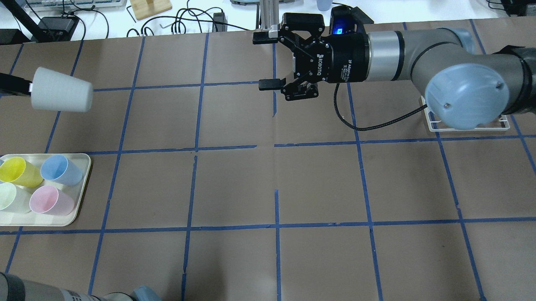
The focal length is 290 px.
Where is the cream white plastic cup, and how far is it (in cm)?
(15, 198), 78.0 cm
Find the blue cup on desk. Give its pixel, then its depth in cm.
(321, 4), 116.8 cm
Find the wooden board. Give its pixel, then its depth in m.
(142, 9), 1.264 m
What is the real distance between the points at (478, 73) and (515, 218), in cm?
65.5
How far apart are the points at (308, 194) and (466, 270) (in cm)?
42.4
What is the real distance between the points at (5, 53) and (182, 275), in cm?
109.5
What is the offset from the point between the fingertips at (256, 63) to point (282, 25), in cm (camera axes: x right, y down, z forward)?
3.9, -3.4, -6.7
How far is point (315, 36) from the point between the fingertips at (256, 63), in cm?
10.4
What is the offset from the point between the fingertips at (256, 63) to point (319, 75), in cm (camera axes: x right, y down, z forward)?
10.3, 1.9, 0.5
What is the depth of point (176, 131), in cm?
92.8
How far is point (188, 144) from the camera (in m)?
0.90
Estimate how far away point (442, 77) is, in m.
0.35
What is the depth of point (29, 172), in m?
0.82
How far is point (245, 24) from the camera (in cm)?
120.6
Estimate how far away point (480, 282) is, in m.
0.71
